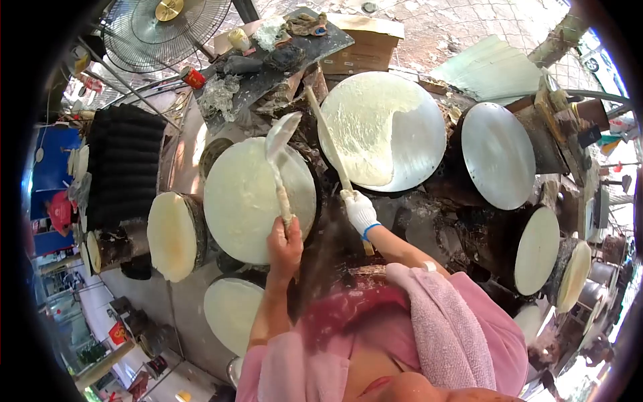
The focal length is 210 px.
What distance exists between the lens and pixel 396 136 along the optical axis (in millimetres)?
543

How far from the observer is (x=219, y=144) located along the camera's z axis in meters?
0.98

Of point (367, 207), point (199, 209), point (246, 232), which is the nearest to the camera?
point (367, 207)

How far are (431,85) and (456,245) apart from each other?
1.24 m

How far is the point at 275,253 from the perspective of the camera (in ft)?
1.13

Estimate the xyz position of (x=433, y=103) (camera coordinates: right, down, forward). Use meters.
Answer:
(0.310, -0.356, 0.538)

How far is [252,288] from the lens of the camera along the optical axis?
59.4 centimetres

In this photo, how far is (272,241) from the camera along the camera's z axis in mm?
350

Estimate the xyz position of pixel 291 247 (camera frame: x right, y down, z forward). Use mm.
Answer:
(-79, 58, 350)

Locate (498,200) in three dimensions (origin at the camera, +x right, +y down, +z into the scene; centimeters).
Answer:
(53.8, -4.7, 53.1)

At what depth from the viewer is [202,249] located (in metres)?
0.69

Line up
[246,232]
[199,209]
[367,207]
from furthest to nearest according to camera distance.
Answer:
[199,209] > [246,232] > [367,207]

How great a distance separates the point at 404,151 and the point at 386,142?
6.0 centimetres

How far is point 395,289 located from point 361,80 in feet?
1.94

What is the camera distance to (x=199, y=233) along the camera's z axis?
0.67 m

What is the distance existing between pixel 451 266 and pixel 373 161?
3.886 feet

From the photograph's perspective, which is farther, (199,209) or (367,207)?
(199,209)

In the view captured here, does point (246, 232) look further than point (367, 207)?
Yes

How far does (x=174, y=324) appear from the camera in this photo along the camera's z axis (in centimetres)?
161.6

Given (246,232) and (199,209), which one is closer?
(246,232)

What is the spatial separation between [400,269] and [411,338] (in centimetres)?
13.7

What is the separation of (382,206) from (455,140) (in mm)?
797

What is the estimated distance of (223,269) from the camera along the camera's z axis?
78.4 cm
